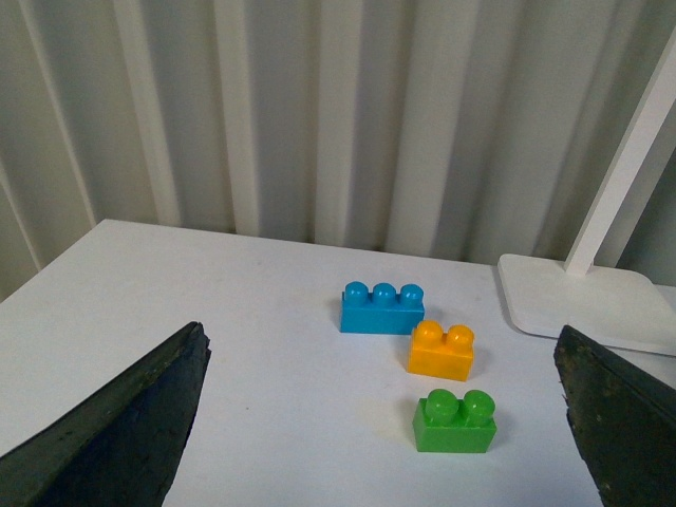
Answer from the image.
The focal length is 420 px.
Q: What is the Euclidean distance between the spot at pixel (211, 262) and the spot at pixel (454, 360)? In mm, please. Roughly is fine.
A: 370 mm
Q: For this image, is the camera closer to the spot at pixel (617, 411) or not, when compared with the spot at pixel (456, 160)? Write 1 for yes and 0 for no.
A: 1
Q: Out of the spot at pixel (470, 287) and the spot at pixel (613, 463), which one is the farther away?
A: the spot at pixel (470, 287)
Q: Quick sanity check: the spot at pixel (454, 360) more than 780 mm out from the camera? Write 1 for yes and 0 for no.
A: 0
